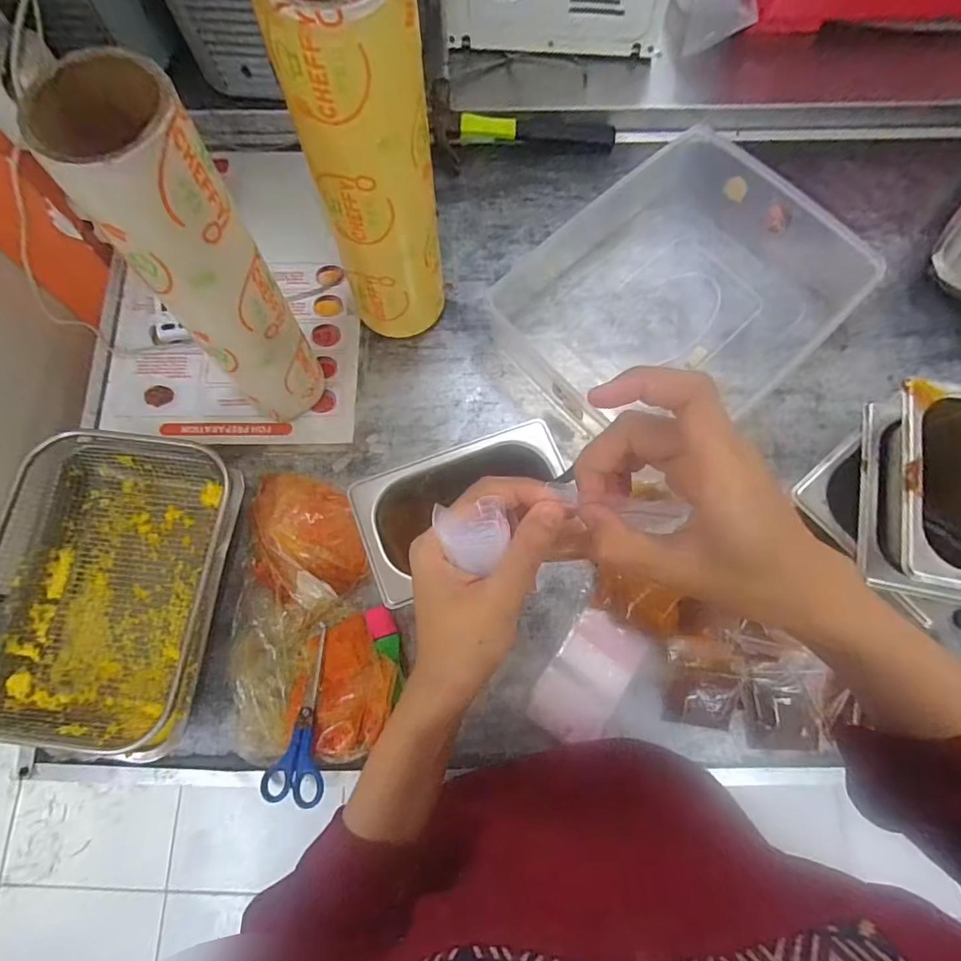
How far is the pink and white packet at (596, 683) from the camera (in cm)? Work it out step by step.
Opposite edges: (621, 625), (551, 735)
Real size across the line of sight ~ 13.1 cm
Size in the image = sqrt((621 - 551)**2 + (735 - 625)**2) = 130 px
Focal length ~ 510 px
Distance from the camera = focal length * real size / size in the image = 510 * 13.1 / 130 = 51.4 cm
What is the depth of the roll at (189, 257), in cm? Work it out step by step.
Opposite edges: (54, 61), (322, 397)
Real size across the line of sight ~ 36.9 cm
Size in the image = sqrt((322 - 54)**2 + (397 - 61)**2) = 430 px
Distance from the camera = focal length * real size / size in the image = 510 * 36.9 / 430 = 43.8 cm
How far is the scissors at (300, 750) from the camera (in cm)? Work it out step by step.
Opposite edges: (322, 629), (318, 804)
Real size across the line of sight ~ 17.1 cm
Size in the image = sqrt((322 - 318)**2 + (804 - 629)**2) = 175 px
Distance from the camera = focal length * real size / size in the image = 510 * 17.1 / 175 = 49.8 cm
